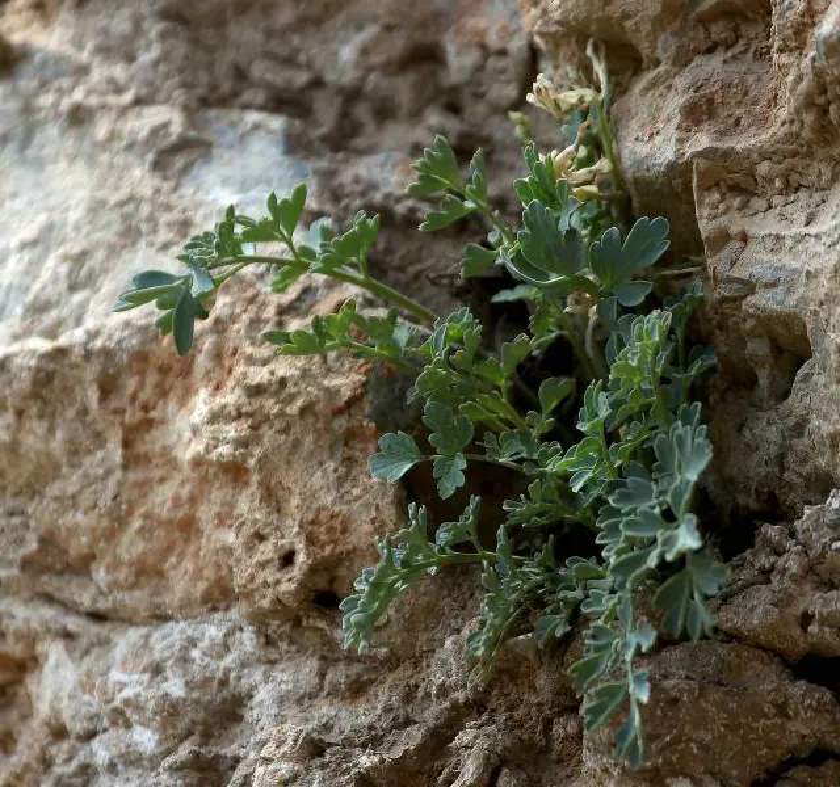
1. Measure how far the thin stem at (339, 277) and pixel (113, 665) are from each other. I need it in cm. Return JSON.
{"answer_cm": 16.1}
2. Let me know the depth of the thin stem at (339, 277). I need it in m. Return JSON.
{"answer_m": 0.521}
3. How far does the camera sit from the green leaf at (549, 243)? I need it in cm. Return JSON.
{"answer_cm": 47.9}
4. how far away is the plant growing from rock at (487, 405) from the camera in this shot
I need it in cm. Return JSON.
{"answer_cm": 50.7}
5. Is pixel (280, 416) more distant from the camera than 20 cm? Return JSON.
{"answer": true}
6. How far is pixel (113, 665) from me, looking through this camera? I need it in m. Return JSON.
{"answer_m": 0.574}
